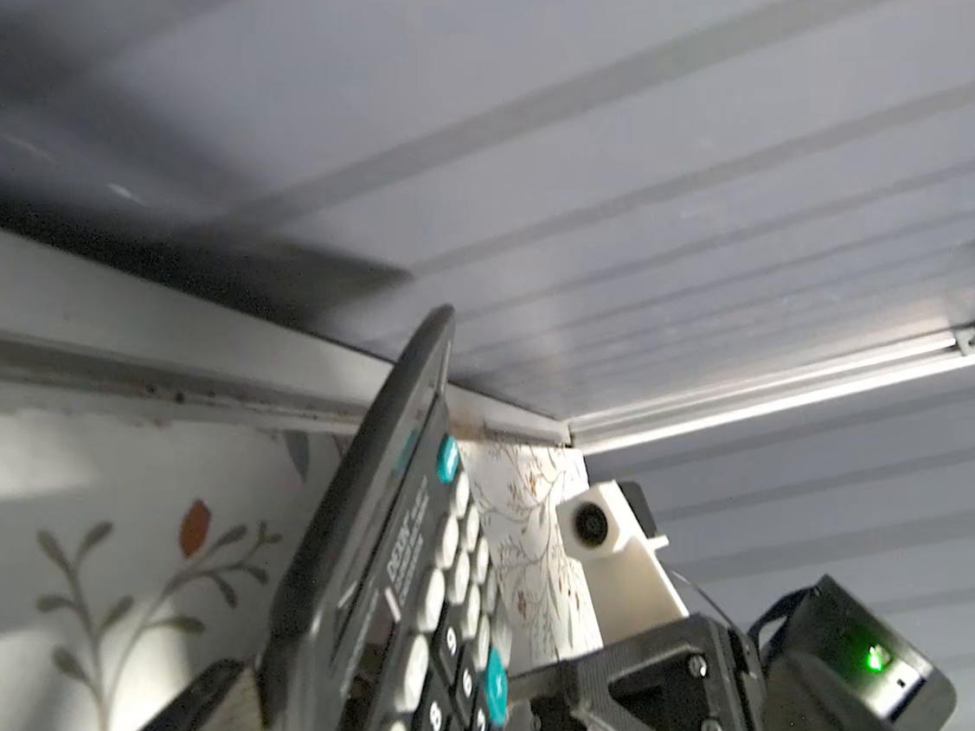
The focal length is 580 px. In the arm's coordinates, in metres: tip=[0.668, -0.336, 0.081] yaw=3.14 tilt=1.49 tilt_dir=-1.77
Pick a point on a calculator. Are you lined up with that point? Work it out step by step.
Calculator: at (394, 631)
Going straight down, the gripper lands at: (343, 720)
Offset right in the picture ≈ 0.013 m
Offset up in the picture ≈ 0.021 m
Picture right, in the arm's axes = (cos(yaw), sin(yaw)) = (cos(3.14), sin(3.14)) = (-1.000, 0.002)
Picture up, in the arm's axes = (-sin(yaw), cos(yaw)) = (-0.002, -1.000)
Move = offset right × picture right + offset up × picture up = 0.013 × (-1.000, 0.002) + 0.021 × (-0.002, -1.000) = (-0.013, -0.021) m
Target = tip + move = (0.668, -0.336) + (-0.013, -0.021) = (0.655, -0.357) m
Distance to move = √((-0.013)² + (-0.021)²) = 0.025 m
Lined up (within 0.02 m)? 0.025 ≥ 0.02, so no
